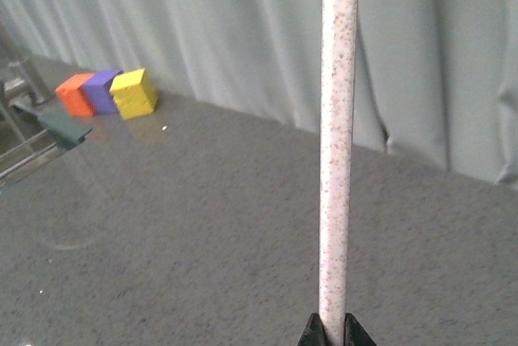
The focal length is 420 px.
Question: How wide is the yellow cube at (133, 93), so I know how far to open the claw in cm?
Answer: Approximately 7.2cm.

Question: what depth is the orange cube at (70, 93) at
Report lengths in cm.
Answer: Close to 80.3cm.

